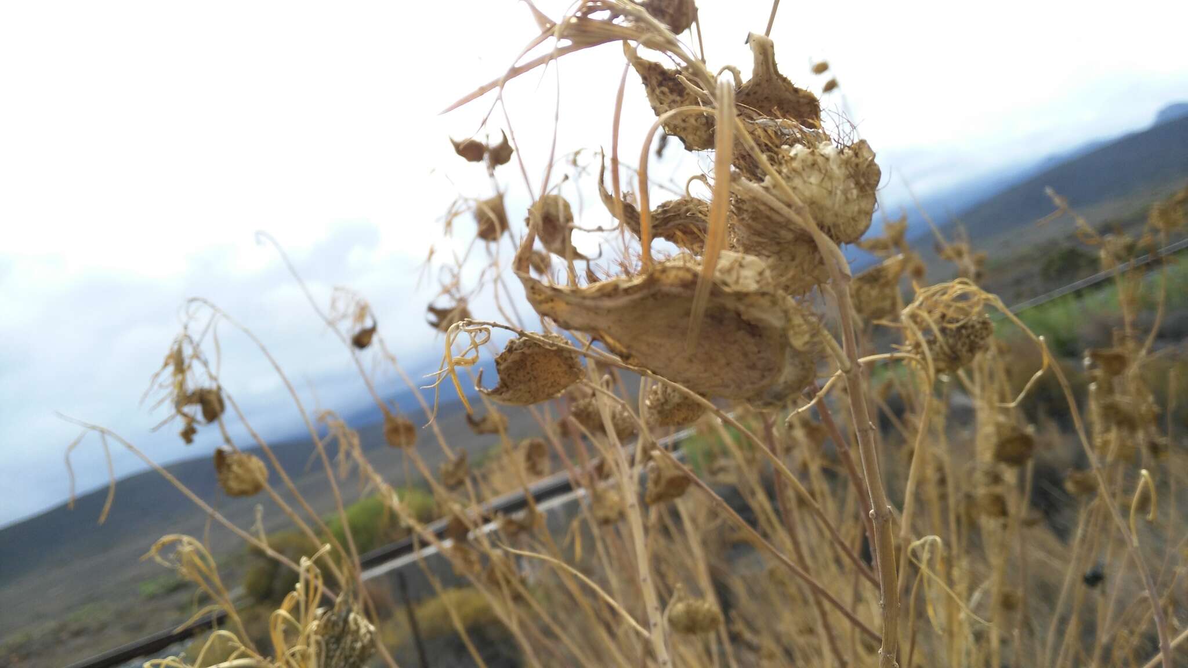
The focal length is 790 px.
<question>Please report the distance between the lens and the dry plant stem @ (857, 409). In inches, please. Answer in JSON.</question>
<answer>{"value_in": 6.2}</answer>
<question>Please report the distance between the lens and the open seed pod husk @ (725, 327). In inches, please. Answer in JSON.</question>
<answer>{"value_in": 5.4}</answer>
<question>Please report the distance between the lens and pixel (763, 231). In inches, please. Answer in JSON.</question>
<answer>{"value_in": 6.2}</answer>
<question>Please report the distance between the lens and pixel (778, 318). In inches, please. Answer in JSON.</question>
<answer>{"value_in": 5.2}</answer>
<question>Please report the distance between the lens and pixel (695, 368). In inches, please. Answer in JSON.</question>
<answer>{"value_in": 5.5}</answer>
